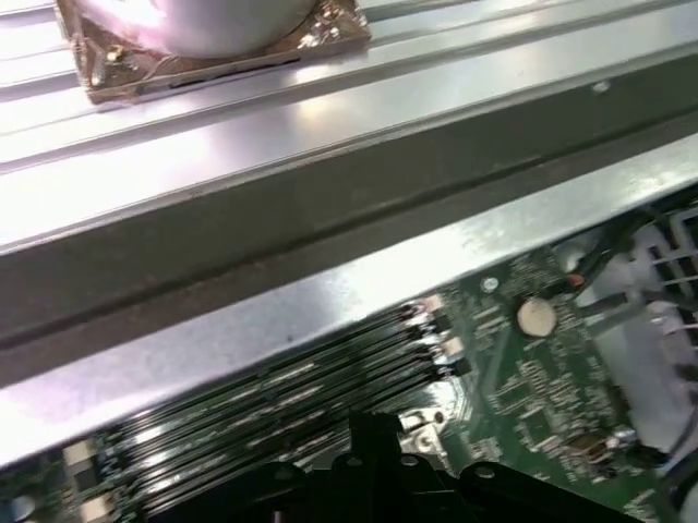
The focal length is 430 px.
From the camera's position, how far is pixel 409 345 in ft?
0.665

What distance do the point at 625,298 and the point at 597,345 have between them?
48 mm

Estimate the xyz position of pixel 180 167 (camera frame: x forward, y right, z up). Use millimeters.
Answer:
(226, -87, 53)

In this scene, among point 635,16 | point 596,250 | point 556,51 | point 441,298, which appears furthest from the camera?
point 635,16

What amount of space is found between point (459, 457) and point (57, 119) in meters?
0.259

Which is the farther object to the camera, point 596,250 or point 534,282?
point 596,250

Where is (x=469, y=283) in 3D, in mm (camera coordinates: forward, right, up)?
(218, 62, -8)

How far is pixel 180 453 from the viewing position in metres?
0.175

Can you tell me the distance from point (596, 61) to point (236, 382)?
31.2cm

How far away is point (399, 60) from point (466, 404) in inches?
8.15

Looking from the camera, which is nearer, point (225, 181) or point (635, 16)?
point (225, 181)

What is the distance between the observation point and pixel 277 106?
24.8cm

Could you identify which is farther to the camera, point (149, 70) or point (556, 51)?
point (556, 51)

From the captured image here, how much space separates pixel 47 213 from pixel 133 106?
0.072 metres

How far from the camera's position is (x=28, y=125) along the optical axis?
0.697 ft

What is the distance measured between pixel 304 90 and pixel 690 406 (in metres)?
0.290

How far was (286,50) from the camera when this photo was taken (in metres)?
0.243

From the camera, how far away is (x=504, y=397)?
0.210 meters

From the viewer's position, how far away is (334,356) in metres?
0.195

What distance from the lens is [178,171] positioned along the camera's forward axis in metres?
0.225

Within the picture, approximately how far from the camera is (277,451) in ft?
0.601

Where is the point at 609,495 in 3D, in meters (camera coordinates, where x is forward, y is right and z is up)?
(0.211, 0.129, -0.112)

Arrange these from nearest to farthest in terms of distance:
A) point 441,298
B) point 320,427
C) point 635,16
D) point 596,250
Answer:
1. point 320,427
2. point 441,298
3. point 596,250
4. point 635,16
